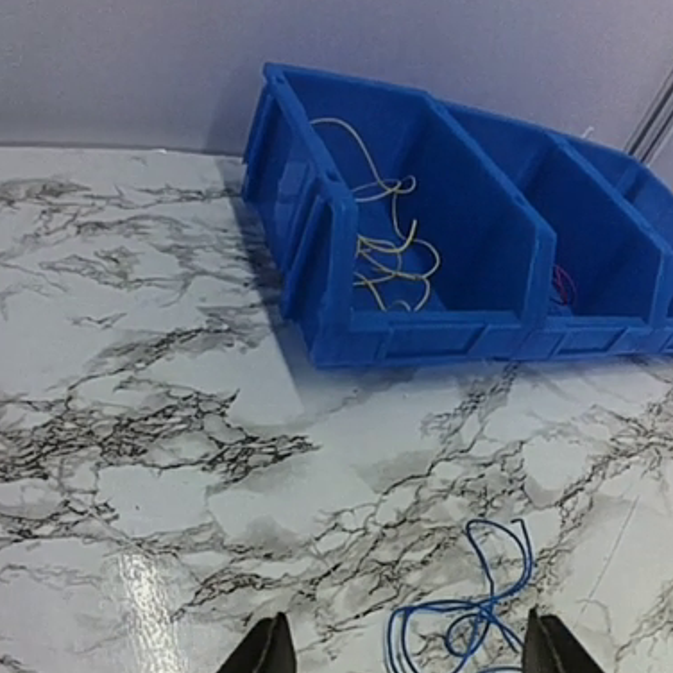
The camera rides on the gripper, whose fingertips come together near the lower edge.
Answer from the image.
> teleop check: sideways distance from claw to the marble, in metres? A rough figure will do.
I'd say 0.16 meters left.
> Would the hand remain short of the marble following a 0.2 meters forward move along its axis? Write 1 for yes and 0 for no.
0
